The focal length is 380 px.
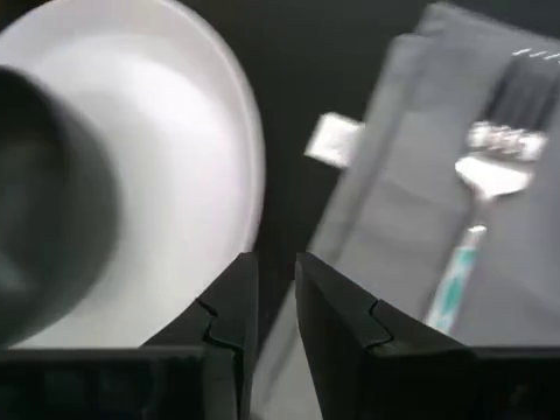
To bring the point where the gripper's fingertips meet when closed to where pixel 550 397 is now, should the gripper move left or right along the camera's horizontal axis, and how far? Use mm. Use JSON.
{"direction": "right", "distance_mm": 25}

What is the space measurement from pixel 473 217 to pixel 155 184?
178mm

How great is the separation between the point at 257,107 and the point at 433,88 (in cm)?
9.8

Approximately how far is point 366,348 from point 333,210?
0.147m

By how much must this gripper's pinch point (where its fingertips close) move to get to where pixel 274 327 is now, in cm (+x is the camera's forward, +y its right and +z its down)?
(10.0, -0.4, 4.6)

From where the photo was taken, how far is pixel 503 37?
0.198 metres

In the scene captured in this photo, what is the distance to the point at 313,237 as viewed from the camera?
8.43 inches

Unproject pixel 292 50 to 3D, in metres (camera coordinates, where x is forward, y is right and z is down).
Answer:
(0.231, 0.007, -0.096)

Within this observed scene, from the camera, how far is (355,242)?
0.662 feet

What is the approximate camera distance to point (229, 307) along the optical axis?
72mm

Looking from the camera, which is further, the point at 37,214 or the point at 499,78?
the point at 37,214

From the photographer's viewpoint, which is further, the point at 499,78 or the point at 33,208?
the point at 33,208

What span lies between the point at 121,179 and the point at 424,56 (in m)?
0.192

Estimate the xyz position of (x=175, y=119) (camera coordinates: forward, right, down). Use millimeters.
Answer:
(236, -66, -57)

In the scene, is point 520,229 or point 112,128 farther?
point 112,128

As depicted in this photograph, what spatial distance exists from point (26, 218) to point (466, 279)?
26.0 centimetres

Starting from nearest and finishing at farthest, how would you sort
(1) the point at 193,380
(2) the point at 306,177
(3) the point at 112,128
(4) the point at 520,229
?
(1) the point at 193,380, (4) the point at 520,229, (2) the point at 306,177, (3) the point at 112,128

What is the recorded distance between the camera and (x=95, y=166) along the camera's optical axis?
0.180 m

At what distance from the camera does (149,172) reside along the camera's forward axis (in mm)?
237

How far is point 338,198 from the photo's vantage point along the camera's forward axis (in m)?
0.208

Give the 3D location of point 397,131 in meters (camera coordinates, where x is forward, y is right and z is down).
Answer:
(0.203, 0.060, -0.041)

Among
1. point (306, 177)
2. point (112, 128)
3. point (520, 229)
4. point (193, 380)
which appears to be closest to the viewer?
point (193, 380)

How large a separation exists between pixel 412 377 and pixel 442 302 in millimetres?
150

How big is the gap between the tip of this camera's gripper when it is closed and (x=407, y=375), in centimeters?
5.9

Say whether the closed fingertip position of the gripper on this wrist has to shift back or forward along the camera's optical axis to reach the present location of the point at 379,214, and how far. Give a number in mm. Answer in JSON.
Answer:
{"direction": "forward", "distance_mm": 91}

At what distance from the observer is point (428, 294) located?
0.191 m

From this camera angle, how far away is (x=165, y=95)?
23.9 centimetres
